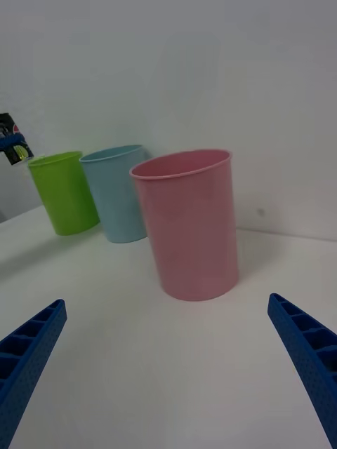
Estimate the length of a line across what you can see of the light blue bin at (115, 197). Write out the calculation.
Actual size ≈ 25.0 cm
Opposite edges: (111, 148), (141, 238)
Apparent size = sqrt((141 - 111)^2 + (238 - 148)^2) = 95 px
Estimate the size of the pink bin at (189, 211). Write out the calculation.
Actual size ≈ 25.8 cm
Opposite edges: (180, 152), (188, 299)
Apparent size = sqrt((188 - 180)^2 + (299 - 152)^2) = 147 px
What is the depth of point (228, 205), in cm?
39.8
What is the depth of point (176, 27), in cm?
49.0
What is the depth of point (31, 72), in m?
0.803
